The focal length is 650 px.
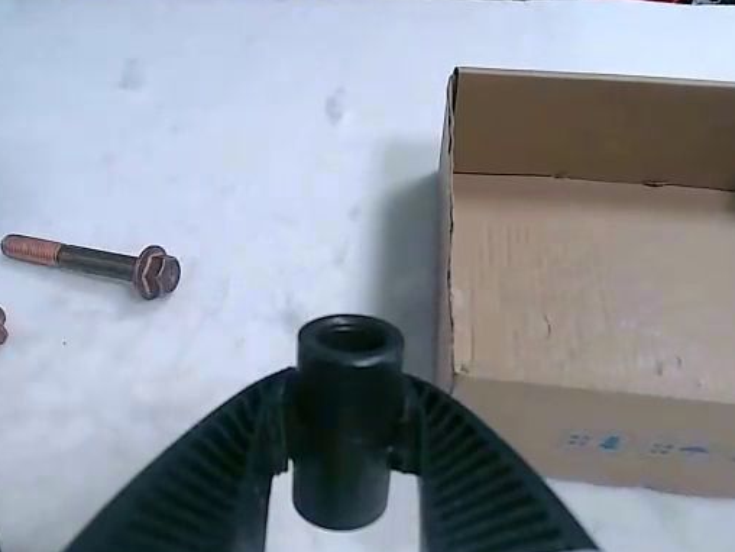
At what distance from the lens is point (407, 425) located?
12.0 cm

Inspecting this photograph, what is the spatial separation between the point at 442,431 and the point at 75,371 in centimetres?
15.4

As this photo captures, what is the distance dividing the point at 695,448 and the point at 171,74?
0.954ft

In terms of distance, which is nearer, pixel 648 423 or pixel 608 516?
pixel 648 423

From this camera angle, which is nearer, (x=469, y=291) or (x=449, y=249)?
(x=449, y=249)

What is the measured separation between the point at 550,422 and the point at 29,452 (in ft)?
0.507

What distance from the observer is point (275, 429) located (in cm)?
11.8

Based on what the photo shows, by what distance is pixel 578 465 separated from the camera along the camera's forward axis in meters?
0.183

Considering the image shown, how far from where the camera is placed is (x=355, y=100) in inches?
12.66

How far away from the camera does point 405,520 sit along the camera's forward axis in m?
0.185

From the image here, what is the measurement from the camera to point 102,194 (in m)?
0.277

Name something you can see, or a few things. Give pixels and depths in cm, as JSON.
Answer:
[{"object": "upright black sleeve", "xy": [346, 449], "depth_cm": 11.9}]

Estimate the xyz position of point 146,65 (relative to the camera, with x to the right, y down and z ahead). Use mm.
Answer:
(-114, -109, 344)

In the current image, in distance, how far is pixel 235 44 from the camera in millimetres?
357

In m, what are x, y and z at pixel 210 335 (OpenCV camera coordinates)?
(-0.055, 0.021, 0.228)

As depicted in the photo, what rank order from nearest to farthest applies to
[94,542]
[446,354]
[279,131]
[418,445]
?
[94,542]
[418,445]
[446,354]
[279,131]

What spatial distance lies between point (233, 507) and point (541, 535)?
0.140 feet

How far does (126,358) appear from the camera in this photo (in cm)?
22.2
